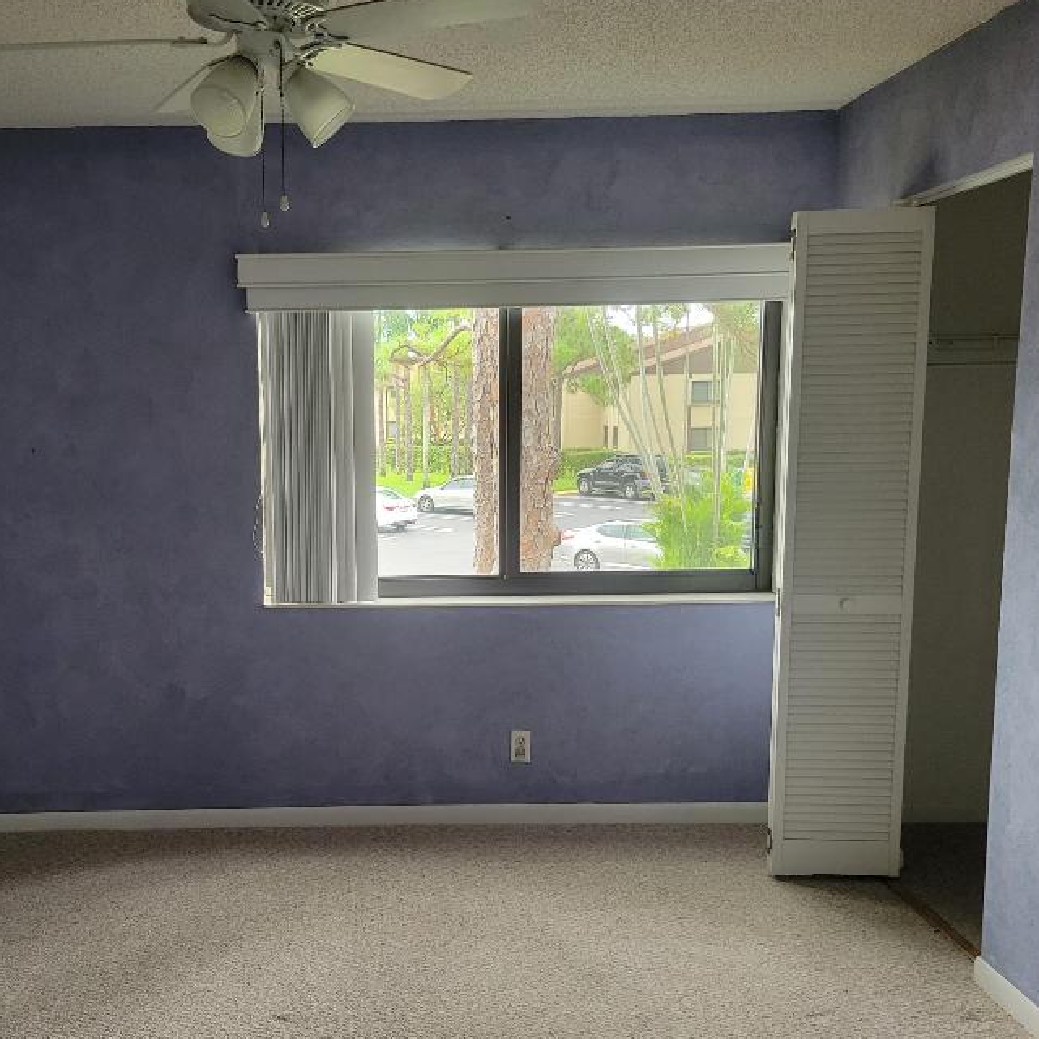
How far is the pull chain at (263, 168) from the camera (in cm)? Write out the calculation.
Endpoints: (263, 91), (262, 229)
Physical size ≈ 25.1 cm
Size in the image = sqrt((263 - 262)^2 + (229 - 91)^2) = 138 px
Focal length ≈ 1250 px
Distance = focal length * physical size / size in the image = 1250 * 25.1 / 138 = 227.4 cm
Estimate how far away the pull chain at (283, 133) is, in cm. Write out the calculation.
Endpoints: (284, 53), (284, 212)
Physical size ≈ 28.9 cm
Size in the image = 212 - 53 = 159 px
Distance = focal length * physical size / size in the image = 1250 * 28.9 / 159 = 227.2 cm
